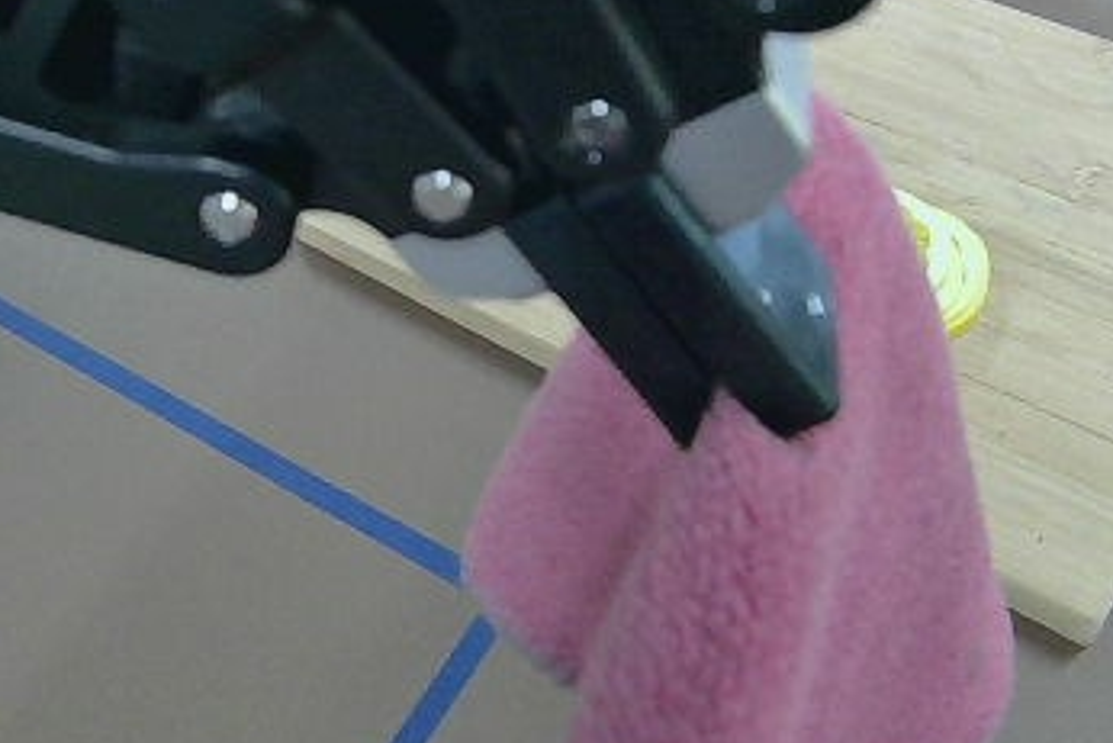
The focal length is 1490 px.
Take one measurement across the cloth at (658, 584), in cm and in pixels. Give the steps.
Physical span ≈ 6.9 cm
Edges: (479, 600), (989, 555)
Apparent span = √((989 − 479)² + (600 − 555)²) = 512 px
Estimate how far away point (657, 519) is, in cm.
15.4
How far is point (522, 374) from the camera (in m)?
0.552
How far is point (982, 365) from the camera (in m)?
0.511
